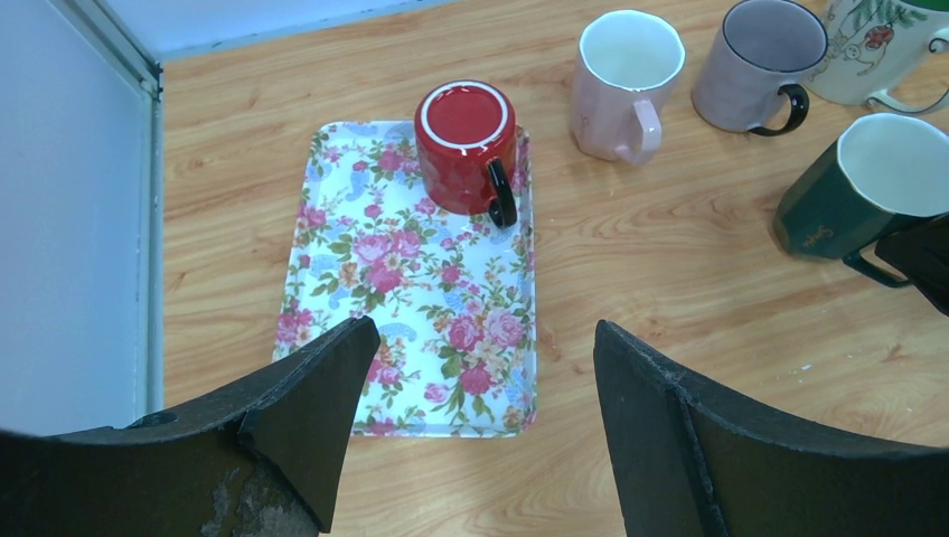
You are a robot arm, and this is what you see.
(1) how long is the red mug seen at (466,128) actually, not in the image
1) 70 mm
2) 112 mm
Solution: 2) 112 mm
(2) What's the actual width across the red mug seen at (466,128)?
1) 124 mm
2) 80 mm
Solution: 2) 80 mm
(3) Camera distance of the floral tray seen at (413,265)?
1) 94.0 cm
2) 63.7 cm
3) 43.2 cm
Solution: 3) 43.2 cm
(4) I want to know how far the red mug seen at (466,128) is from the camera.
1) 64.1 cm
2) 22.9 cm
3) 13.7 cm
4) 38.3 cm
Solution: 4) 38.3 cm
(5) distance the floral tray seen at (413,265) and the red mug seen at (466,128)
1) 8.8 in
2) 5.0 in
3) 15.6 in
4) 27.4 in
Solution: 2) 5.0 in
